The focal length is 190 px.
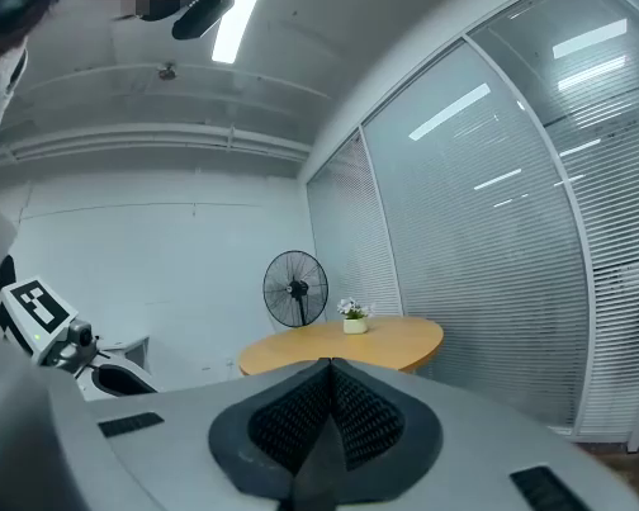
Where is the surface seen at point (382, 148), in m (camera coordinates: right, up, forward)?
(0.485, 0.848, 1.360)

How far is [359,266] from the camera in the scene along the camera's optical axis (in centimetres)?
163.4

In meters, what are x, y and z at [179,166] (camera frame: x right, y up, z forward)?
(-1.704, 1.086, 1.947)

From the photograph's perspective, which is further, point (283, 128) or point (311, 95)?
point (283, 128)

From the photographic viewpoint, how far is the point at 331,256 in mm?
2003

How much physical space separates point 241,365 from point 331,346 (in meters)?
0.39

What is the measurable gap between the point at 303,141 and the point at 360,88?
1164 mm

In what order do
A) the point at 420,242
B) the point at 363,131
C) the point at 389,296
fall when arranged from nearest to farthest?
the point at 420,242 < the point at 389,296 < the point at 363,131

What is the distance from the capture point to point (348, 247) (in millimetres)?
1764

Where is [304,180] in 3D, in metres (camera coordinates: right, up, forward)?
(-0.199, 0.997, 2.463)

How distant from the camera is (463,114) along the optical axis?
79.5cm

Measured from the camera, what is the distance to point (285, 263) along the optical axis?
1.98m

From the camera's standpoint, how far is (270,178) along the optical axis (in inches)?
97.65

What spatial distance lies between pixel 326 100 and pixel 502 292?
2568 millimetres

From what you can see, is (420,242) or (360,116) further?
(360,116)

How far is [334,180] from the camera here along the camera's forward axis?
1.93m

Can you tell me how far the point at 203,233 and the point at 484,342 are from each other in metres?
2.59

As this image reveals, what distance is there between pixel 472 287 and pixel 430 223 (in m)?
0.45

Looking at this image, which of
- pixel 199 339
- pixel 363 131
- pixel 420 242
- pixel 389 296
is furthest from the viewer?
pixel 199 339

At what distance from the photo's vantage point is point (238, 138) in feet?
6.26

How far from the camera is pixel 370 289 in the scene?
1.51 m

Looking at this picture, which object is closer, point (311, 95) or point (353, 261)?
point (353, 261)

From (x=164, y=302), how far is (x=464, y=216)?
8.498 ft
